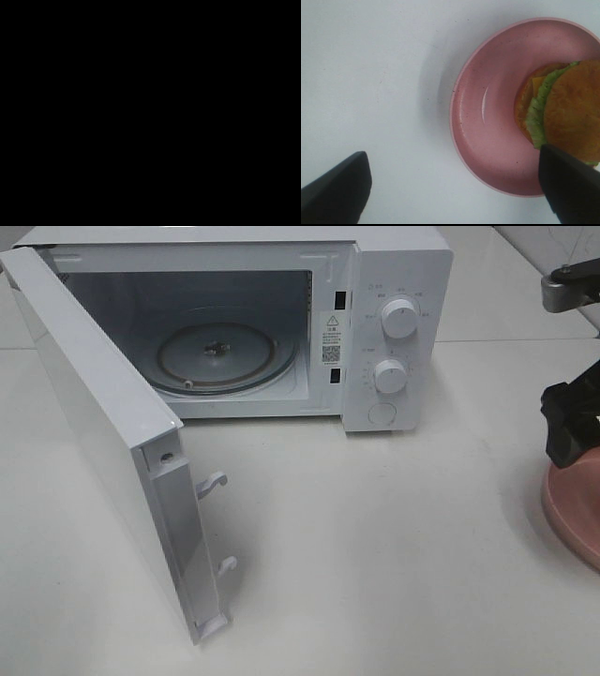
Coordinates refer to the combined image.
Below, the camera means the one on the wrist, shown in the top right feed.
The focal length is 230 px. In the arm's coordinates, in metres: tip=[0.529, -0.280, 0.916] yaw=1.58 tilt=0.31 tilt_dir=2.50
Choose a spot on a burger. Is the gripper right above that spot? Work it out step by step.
Burger: at (567, 107)
Where the gripper would land: (423, 117)
Offset right in the image ≈ 0.117 m
Offset up in the image ≈ 0.018 m
Image right, in the arm's axes = (cos(yaw), sin(yaw)) = (cos(1.58), sin(1.58)) = (-0.009, 1.000)
Image up, in the arm's axes = (-sin(yaw), cos(yaw)) = (-1.000, -0.009)
Move = offset right · image right + offset up · image up = 0.117 · (-0.009, 1.000) + 0.018 · (-1.000, -0.009) = (-0.019, 0.117) m
New position = tip + move = (0.529, -0.280) + (-0.019, 0.117) = (0.510, -0.163) m
Length of the move = √((-0.019)² + 0.117²) = 0.119 m
Lined up (within 0.02 m)? 0.119 ≥ 0.02, so no
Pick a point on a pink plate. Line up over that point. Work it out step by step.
Pink plate: at (487, 131)
Where the gripper would land: (423, 117)
Offset right in the image ≈ 0.072 m
Offset up in the image ≈ -0.018 m
Image right, in the arm's axes = (cos(yaw), sin(yaw)) = (cos(1.58), sin(1.58)) = (-0.009, 1.000)
Image up, in the arm's axes = (-sin(yaw), cos(yaw)) = (-1.000, -0.009)
Move = offset right · image right + offset up · image up = 0.072 · (-0.009, 1.000) + (-0.018) · (-1.000, -0.009) = (0.017, 0.072) m
New position = tip + move = (0.529, -0.280) + (0.017, 0.072) = (0.546, -0.208) m
Length of the move = √(0.017² + 0.072²) = 0.074 m
Lined up to begin with (within 0.02 m)? 0.074 ≥ 0.02, so no
